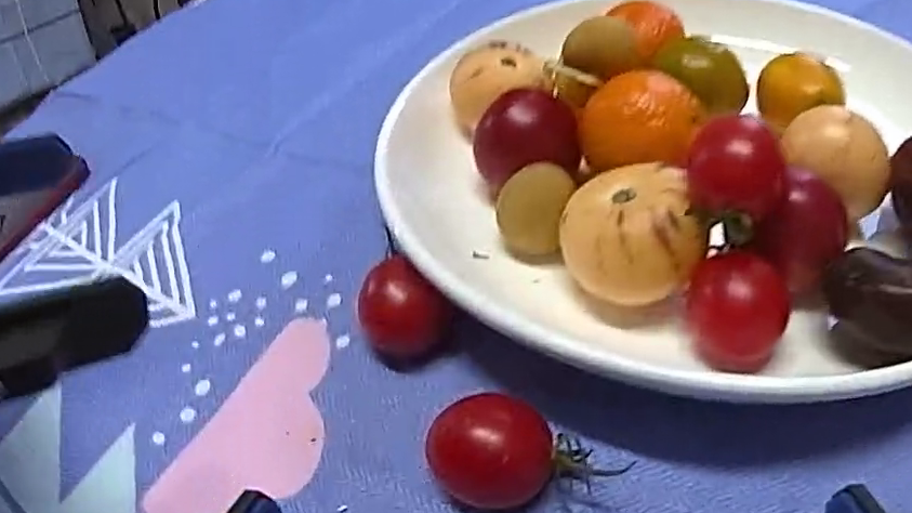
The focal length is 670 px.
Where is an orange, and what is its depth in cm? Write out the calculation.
Location: (638, 116)
Opposite edges: (580, 123), (705, 115)
Apparent size = sqrt((705 - 580)^2 + (123 - 115)^2) = 125 px
Real size: about 4.3 cm
Distance from the camera = focal length * real size / apparent size = 670 * 4.3 / 125 = 23.0 cm
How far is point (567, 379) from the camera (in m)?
0.20
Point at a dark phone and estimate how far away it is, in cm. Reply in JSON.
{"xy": [1, 223], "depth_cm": 28.6}
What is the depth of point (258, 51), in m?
0.38
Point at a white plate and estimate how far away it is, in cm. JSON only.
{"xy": [434, 198], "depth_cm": 23.4}
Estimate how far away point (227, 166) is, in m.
0.29
